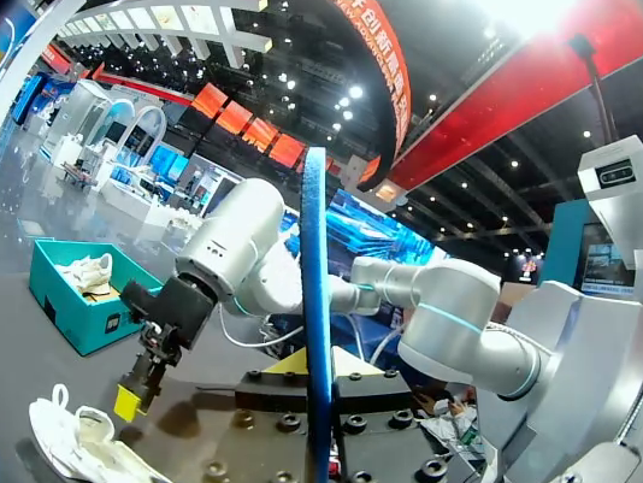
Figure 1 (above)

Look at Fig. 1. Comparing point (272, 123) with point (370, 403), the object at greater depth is point (272, 123).
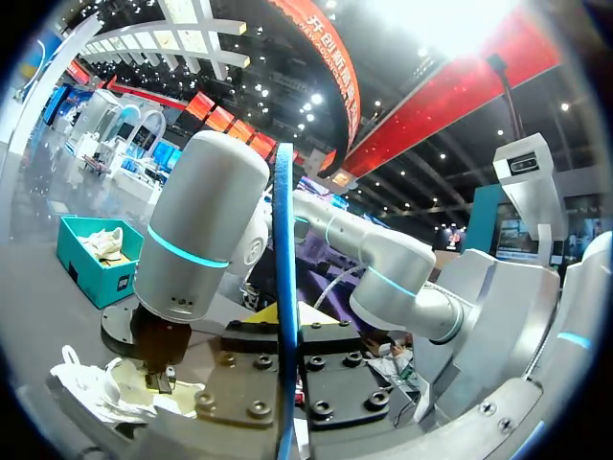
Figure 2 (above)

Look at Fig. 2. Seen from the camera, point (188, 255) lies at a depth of 0.15 m.
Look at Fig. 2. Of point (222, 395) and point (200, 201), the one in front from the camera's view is point (222, 395).
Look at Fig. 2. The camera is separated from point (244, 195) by 0.17 m.
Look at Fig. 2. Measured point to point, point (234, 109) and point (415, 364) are 7.94 m apart.
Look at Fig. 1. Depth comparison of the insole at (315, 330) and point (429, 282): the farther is point (429, 282).
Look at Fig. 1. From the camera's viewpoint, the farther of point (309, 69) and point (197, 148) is point (197, 148).
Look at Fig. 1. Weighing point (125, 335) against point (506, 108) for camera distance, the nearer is point (125, 335).
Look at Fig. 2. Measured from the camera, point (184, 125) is 5.78 m away.
